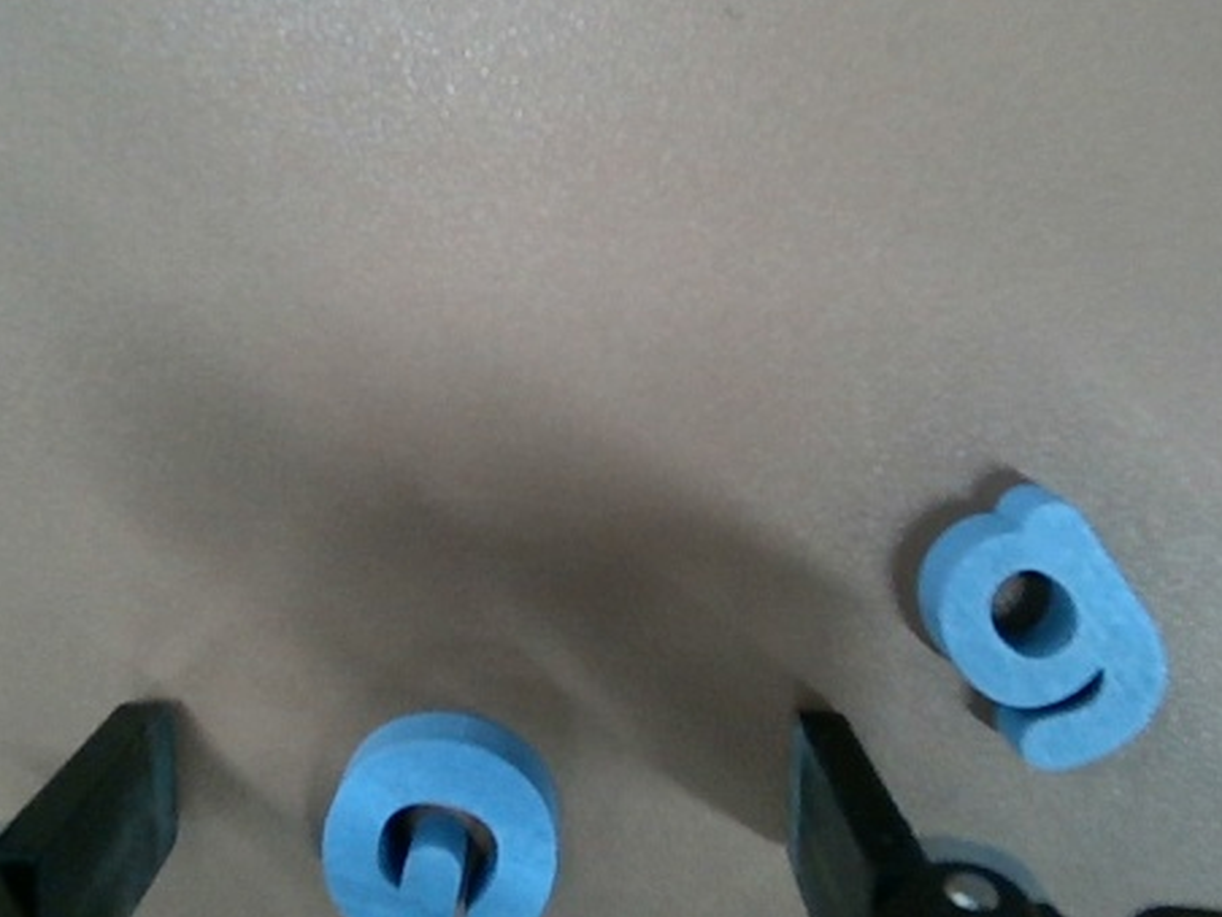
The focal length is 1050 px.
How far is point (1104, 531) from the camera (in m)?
0.139
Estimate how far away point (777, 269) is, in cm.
13.6
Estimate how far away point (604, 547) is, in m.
0.141
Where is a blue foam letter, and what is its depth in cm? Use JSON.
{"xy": [398, 866], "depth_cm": 14.4}
